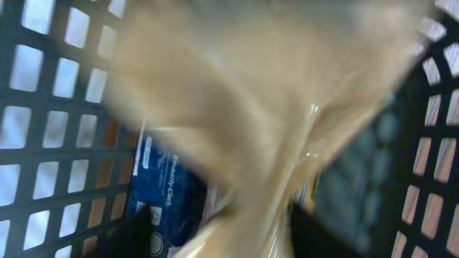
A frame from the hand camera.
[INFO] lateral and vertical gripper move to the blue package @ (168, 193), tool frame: left 5 centimeters and down 6 centimeters
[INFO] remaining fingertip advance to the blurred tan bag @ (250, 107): 9 centimeters
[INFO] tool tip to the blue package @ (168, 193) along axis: 7 centimeters
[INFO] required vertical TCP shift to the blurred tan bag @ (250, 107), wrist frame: up 1 centimeter
